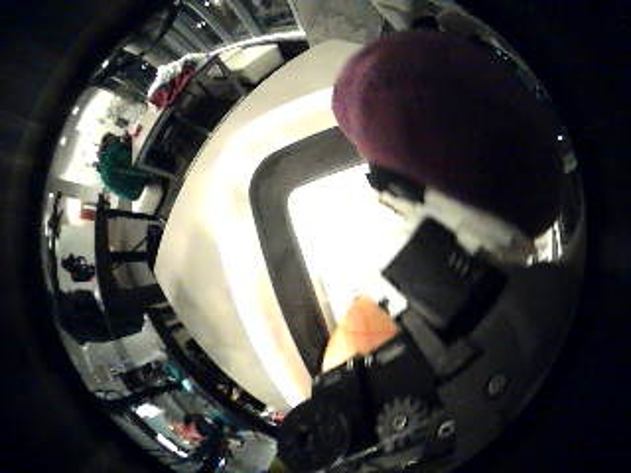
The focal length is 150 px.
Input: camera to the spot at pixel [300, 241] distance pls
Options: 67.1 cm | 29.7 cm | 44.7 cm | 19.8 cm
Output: 19.8 cm
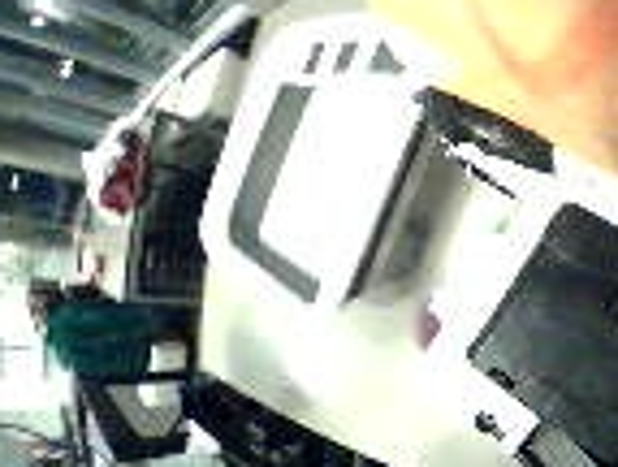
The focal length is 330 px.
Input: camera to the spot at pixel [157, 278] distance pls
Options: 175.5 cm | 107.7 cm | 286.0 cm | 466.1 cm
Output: 286.0 cm
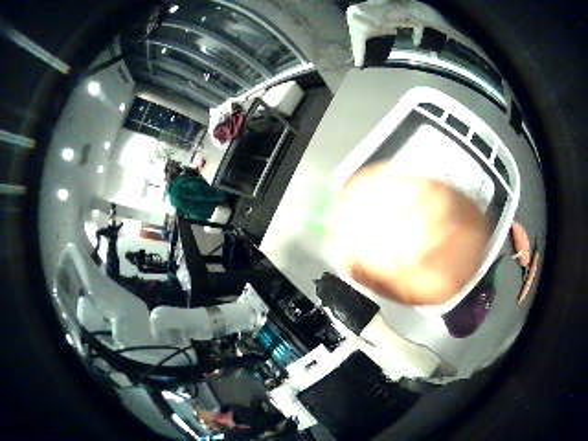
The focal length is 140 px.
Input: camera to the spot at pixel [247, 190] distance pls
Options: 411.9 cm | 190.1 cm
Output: 190.1 cm
